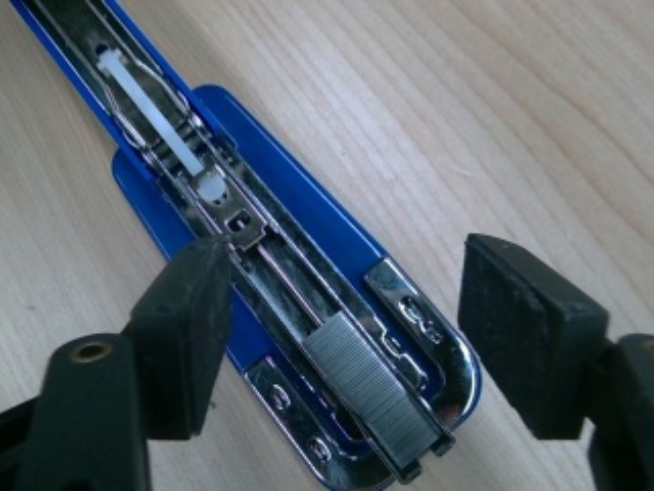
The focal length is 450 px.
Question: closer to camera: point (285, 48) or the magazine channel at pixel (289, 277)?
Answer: Closer: the magazine channel at pixel (289, 277)

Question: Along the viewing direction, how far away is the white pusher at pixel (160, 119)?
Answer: 0.123 metres or so.

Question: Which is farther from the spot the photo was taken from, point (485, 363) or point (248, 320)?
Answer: Point (248, 320) is further.

